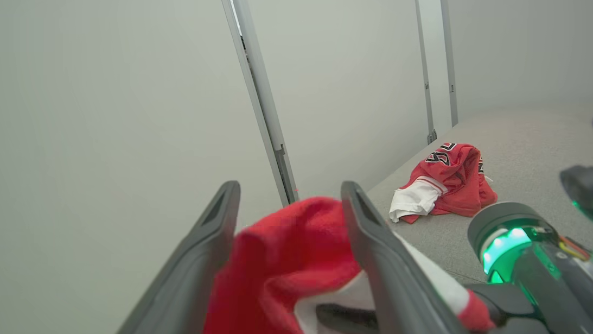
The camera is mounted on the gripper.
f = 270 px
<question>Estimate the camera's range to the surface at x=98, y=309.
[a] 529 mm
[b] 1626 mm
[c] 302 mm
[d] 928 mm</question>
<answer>[a]</answer>
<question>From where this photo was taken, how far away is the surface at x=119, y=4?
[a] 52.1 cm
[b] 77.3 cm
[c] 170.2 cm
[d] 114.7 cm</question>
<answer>[a]</answer>
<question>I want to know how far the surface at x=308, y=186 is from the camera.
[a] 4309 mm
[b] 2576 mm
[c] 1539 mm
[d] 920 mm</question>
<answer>[d]</answer>
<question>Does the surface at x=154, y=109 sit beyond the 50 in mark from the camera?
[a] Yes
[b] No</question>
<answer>[b]</answer>
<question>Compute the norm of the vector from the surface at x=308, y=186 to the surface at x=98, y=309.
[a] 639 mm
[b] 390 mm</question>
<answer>[a]</answer>
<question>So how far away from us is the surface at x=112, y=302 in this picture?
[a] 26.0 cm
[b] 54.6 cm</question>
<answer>[b]</answer>
